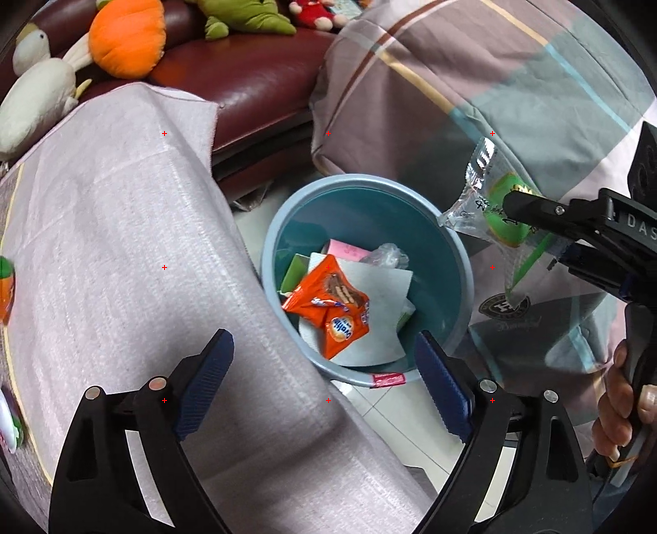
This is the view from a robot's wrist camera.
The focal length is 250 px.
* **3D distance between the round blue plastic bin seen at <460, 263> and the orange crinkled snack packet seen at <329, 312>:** 6 in.
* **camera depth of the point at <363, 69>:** 10 in.
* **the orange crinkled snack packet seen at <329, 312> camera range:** 10 in.
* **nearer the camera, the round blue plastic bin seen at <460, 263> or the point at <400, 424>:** The round blue plastic bin seen at <460, 263>.
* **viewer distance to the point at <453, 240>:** 11 in.
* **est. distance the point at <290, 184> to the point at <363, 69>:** 22 in.
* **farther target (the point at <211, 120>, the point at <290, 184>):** The point at <290, 184>.
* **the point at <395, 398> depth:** 23 in.
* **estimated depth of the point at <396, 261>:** 13 in.
